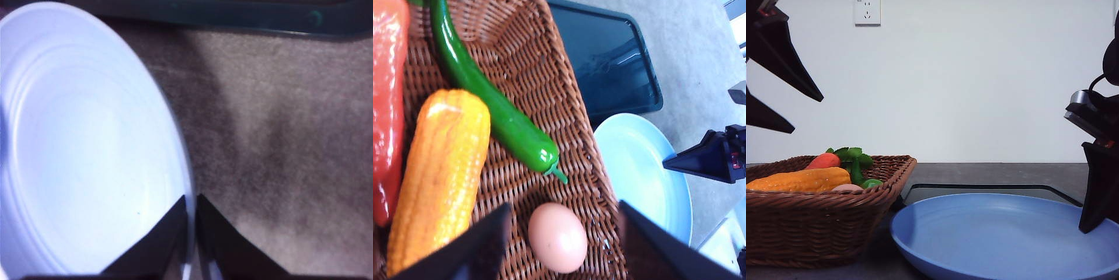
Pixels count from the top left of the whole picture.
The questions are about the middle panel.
> Which is nearer to the camera, would you say: the wicker basket at (548, 87) or the egg at (557, 238)?
The egg.
> From where the camera stands, is the spot at (500, 179) or the spot at (477, 112) closer?
The spot at (477, 112).
> Checking: how far is the wicker basket at (548, 87) from the spot at (591, 181)?
Around 0.09 metres.
> Let me know the depth of the spot at (477, 41).
Around 0.26 metres.
